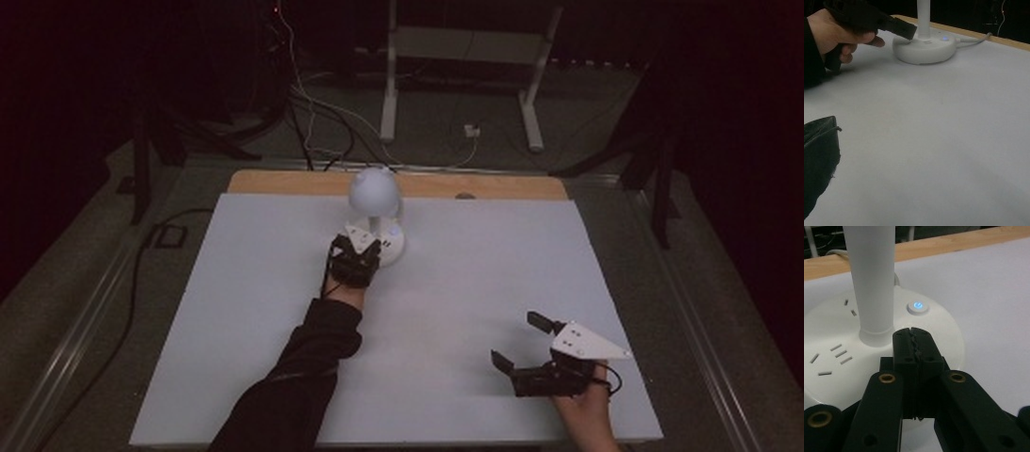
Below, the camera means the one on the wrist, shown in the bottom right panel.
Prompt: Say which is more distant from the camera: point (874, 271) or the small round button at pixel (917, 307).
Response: The small round button at pixel (917, 307) lies farther out.

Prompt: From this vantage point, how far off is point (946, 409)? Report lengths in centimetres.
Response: Roughly 7 centimetres.

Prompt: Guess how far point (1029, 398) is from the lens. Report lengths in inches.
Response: Point (1029, 398) sits about 6 inches away.

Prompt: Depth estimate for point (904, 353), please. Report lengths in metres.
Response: The camera is 0.08 metres from point (904, 353).

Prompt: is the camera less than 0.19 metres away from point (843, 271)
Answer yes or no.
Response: no

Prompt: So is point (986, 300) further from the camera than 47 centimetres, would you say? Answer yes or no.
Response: no

